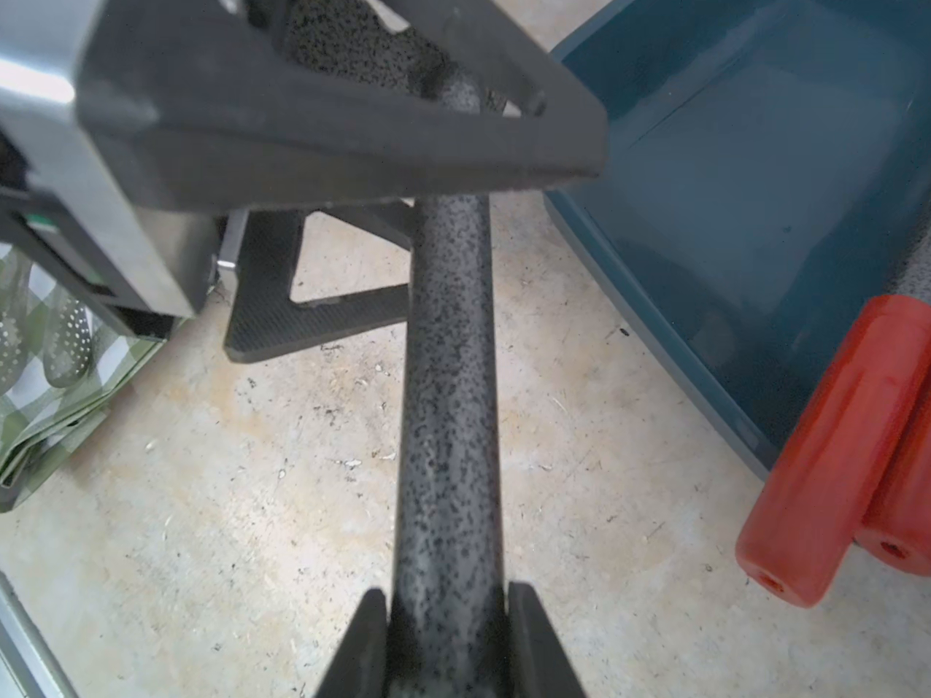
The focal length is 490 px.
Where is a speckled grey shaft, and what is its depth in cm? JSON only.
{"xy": [449, 685], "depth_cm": 7.4}
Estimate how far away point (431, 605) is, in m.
0.079
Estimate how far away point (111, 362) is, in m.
0.289
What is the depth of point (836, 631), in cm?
22.4
